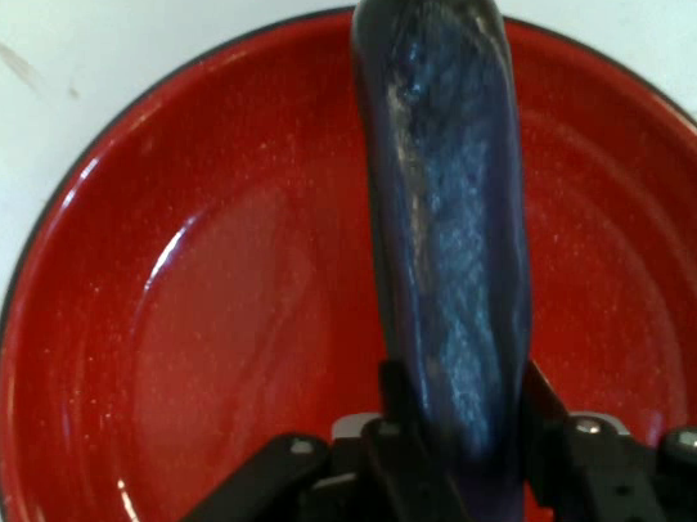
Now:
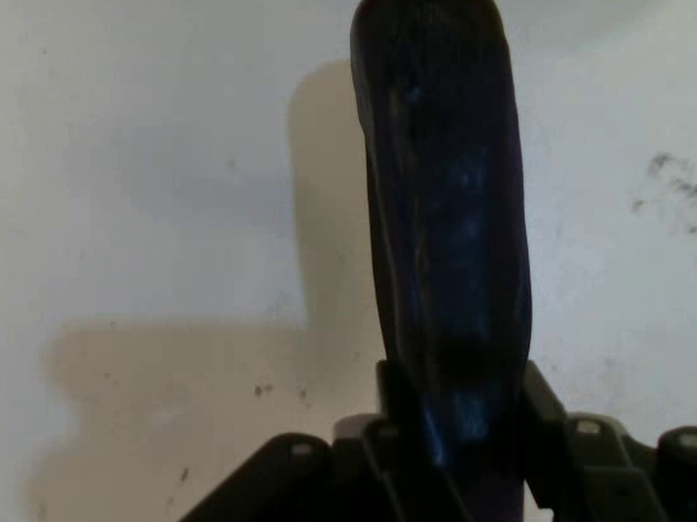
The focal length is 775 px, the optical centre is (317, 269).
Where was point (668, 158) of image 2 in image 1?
out of view
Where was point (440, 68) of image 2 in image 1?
moved
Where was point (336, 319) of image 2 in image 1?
out of view
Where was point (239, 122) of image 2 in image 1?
out of view
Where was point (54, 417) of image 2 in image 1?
out of view
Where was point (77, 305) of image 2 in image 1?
out of view
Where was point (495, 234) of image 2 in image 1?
moved
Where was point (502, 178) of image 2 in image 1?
moved
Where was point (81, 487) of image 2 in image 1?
out of view
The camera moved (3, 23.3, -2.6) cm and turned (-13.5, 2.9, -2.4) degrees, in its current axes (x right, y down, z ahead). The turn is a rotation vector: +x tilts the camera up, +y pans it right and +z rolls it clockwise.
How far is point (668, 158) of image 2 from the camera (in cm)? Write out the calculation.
In image 1: out of view, so can't triangulate
Estimated depth ≈ 28.3 cm
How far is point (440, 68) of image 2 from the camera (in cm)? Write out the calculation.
In image 1: it moved, so can't triangulate
Estimated depth ≈ 15.4 cm
